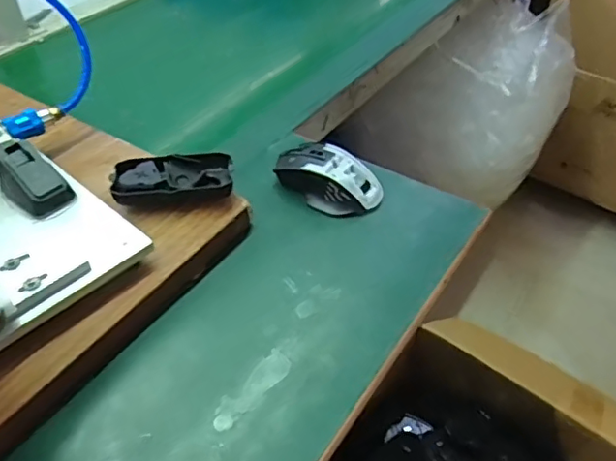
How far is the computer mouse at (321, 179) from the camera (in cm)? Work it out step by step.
Opposite edges: (290, 148), (371, 211)
True size ≈ 10.5 cm
Apparent size = √((371 − 290)² + (211 − 148)²) = 103 px
Focal length ≈ 570 px
Depth = focal length × true size ÷ apparent size = 570 × 10.5 ÷ 103 = 58.1 cm
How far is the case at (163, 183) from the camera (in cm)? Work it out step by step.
Opposite edges: (110, 185), (231, 173)
True size ≈ 11.5 cm
Apparent size = √((231 − 110)² + (185 − 173)²) = 122 px
Depth = focal length × true size ÷ apparent size = 570 × 11.5 ÷ 122 = 53.7 cm
